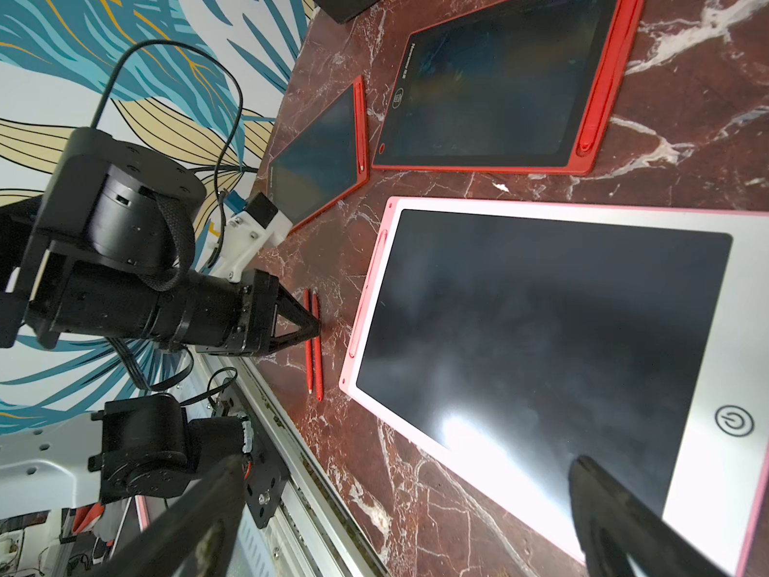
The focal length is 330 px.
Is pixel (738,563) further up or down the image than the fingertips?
In the image, pixel (738,563) appears further down.

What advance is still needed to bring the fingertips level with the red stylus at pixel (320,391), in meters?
Approx. 0.204 m.

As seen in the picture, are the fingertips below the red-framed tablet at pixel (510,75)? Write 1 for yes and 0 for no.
1.

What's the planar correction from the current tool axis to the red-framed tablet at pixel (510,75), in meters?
It's 0.084 m right and 0.112 m up.

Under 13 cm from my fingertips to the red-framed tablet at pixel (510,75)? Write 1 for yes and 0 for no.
0

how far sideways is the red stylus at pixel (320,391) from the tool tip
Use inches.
Probably 3.6 in left.

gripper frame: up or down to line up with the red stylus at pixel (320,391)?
It's down.

